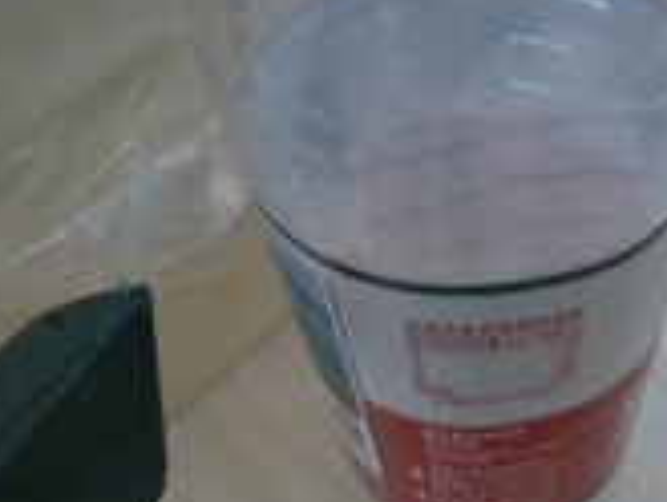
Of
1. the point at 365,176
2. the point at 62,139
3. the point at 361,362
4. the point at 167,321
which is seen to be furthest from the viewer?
the point at 167,321

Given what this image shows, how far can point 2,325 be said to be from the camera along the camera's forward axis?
17.7 centimetres

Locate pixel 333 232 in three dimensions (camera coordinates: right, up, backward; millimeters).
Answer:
(0, 2, -100)

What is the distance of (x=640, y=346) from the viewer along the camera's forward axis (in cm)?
12.3

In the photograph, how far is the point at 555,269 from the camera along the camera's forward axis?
0.10 m

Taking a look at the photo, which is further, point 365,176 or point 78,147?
point 78,147

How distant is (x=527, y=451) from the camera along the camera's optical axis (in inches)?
5.25

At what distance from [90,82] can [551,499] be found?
0.11 m

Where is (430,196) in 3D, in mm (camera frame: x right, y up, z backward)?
(11, 6, -95)

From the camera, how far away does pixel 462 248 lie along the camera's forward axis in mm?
96

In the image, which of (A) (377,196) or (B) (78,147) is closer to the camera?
(A) (377,196)

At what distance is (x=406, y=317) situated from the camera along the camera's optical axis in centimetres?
10.5

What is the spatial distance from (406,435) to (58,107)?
0.08m

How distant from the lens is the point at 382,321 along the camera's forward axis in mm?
108

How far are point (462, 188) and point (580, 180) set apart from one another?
0.01 metres

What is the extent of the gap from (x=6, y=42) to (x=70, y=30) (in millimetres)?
11

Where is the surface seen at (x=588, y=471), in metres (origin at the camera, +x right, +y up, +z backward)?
(0.046, -0.039, -0.152)

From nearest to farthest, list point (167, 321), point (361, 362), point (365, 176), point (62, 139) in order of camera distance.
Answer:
point (365, 176) < point (361, 362) < point (62, 139) < point (167, 321)

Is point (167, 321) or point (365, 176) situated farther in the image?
point (167, 321)

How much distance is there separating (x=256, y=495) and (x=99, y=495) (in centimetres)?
14.3

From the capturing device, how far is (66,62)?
0.484 ft

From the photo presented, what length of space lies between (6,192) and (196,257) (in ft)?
0.11

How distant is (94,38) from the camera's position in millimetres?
149
